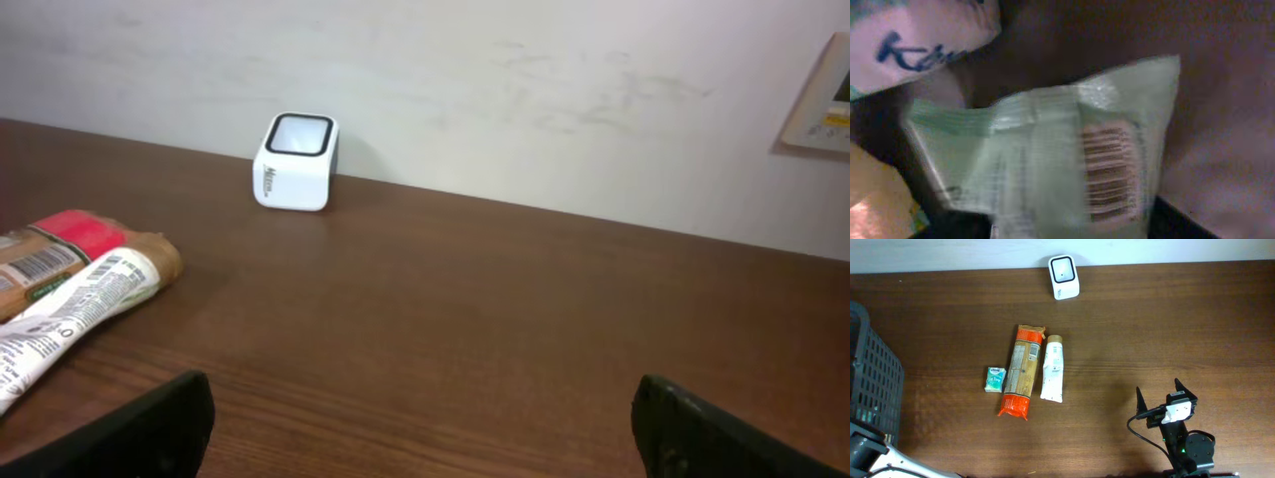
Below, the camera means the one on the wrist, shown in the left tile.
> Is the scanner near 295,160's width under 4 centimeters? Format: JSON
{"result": false}
